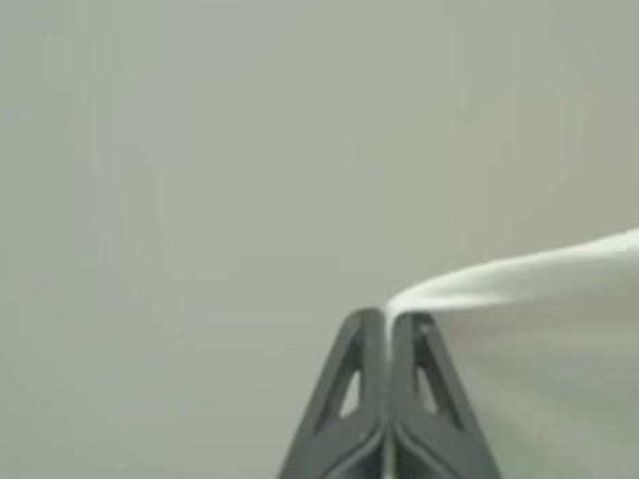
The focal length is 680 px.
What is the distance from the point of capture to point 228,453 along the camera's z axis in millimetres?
476

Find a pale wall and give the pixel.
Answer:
(442, 17)

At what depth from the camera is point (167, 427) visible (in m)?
0.470

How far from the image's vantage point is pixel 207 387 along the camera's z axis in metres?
0.467

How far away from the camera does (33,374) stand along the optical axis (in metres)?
0.456

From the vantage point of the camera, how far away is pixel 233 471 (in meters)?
0.478

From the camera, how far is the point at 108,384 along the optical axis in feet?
1.513

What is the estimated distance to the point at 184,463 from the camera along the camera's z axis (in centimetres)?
47.5

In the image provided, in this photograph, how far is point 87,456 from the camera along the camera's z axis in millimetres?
468
